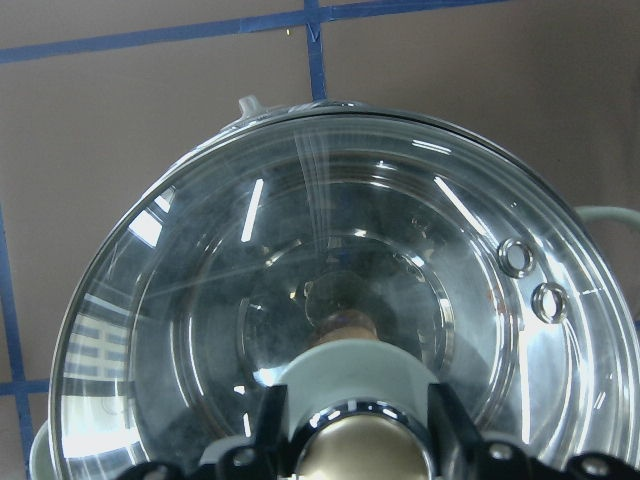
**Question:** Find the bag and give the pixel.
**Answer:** not visible

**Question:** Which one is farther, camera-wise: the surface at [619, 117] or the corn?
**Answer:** not in this picture

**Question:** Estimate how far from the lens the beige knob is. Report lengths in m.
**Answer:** 0.126

